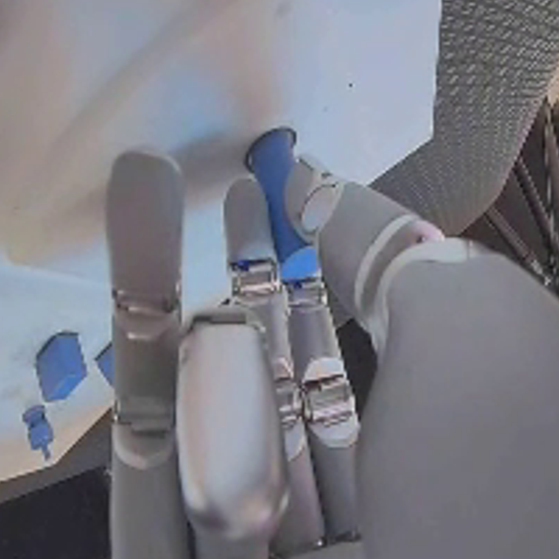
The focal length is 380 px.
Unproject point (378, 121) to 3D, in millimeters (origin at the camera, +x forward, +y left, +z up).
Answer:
(176, -47, 63)

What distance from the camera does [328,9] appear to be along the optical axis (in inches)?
4.21

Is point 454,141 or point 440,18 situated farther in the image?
point 454,141

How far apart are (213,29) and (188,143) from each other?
0.034 metres

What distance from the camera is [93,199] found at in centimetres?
11.3

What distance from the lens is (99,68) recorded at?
3.22 inches

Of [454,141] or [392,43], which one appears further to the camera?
[454,141]

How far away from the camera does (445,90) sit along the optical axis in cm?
18.5

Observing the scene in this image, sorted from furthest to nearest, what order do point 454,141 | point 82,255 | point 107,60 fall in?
point 454,141 > point 82,255 > point 107,60

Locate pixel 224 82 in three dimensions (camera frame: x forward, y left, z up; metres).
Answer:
(0.109, 0.018, 0.046)

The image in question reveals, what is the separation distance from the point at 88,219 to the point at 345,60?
98 mm

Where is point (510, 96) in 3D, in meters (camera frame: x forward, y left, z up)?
(0.221, -0.156, 0.109)

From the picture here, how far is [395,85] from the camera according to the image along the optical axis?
0.516ft

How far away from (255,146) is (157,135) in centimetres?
3.8

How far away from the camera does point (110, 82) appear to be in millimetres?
86

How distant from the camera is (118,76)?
0.087 meters

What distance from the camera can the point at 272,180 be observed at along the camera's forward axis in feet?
0.436

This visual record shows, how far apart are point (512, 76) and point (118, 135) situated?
0.226 metres

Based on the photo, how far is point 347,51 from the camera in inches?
4.97

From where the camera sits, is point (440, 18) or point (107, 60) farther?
point (440, 18)

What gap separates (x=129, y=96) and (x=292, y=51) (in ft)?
0.167

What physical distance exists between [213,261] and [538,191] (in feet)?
2.161

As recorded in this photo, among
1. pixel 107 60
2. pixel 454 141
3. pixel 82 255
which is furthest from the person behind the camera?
pixel 454 141
